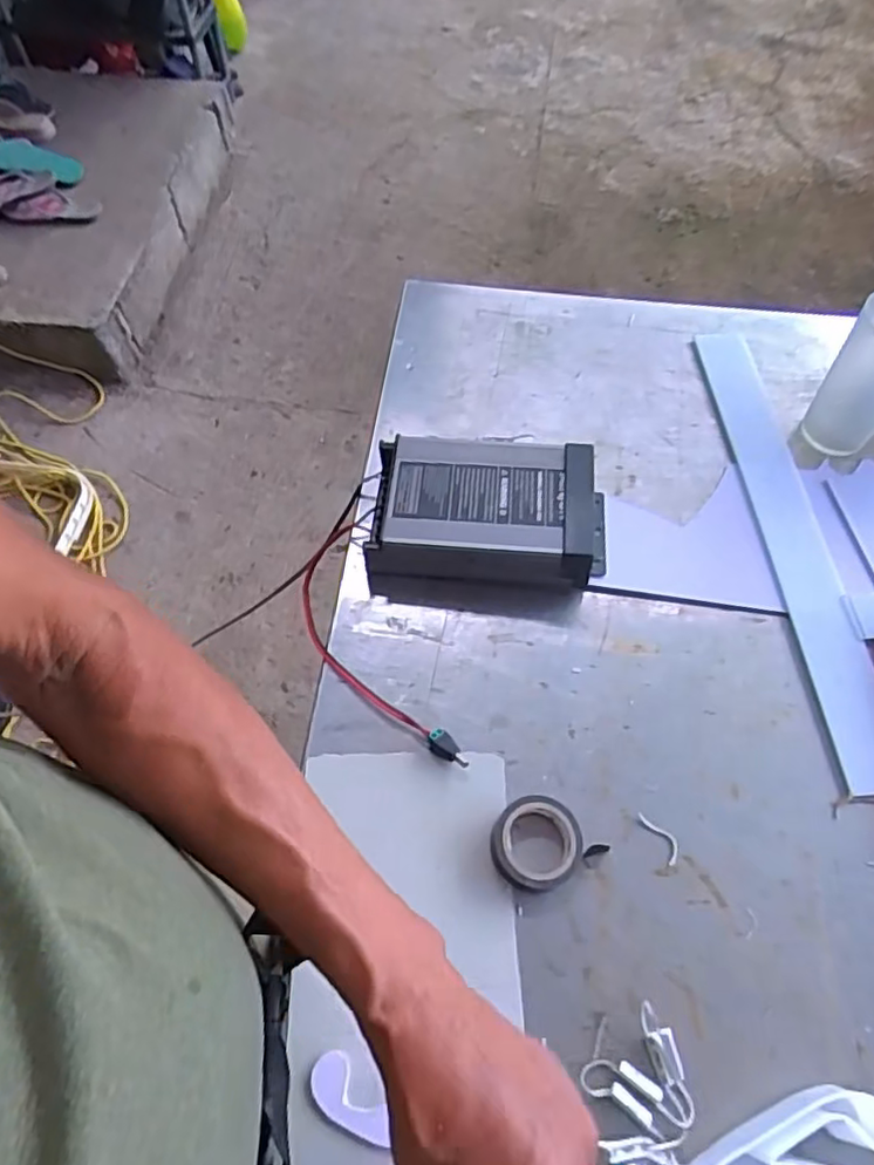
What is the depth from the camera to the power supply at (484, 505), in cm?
58.4
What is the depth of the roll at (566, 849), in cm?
47.4
